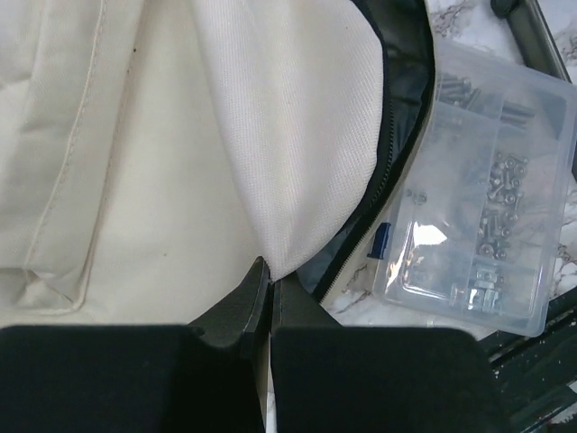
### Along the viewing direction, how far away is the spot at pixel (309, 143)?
Roughly 129 millimeters.

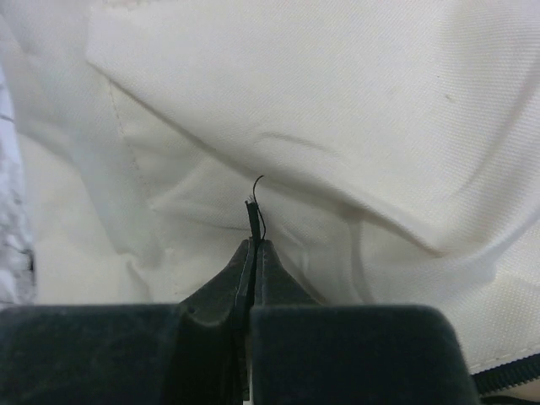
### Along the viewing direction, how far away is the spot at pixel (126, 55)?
Roughly 125 millimeters.

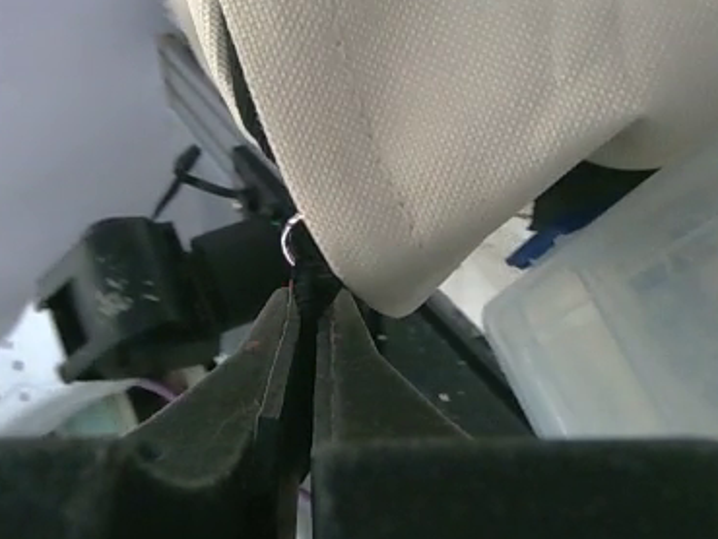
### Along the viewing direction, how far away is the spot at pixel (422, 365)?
Roughly 383 millimeters.

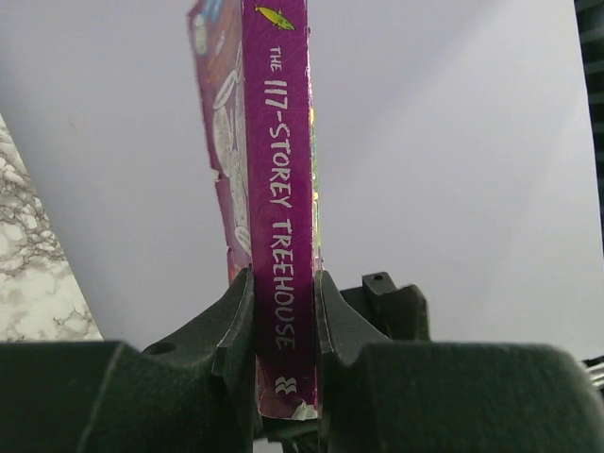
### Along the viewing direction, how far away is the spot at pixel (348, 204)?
Roughly 660 millimeters.

